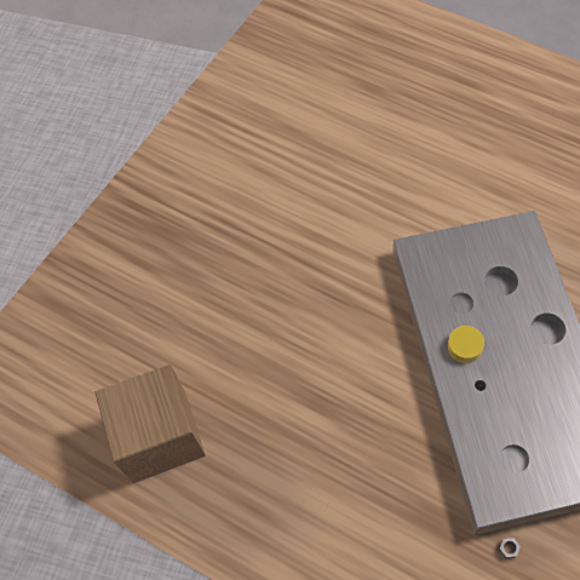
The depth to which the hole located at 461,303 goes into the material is 3 mm.
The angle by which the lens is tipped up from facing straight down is 29°.
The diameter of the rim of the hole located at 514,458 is 16 mm.
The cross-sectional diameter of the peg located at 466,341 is 21 mm.
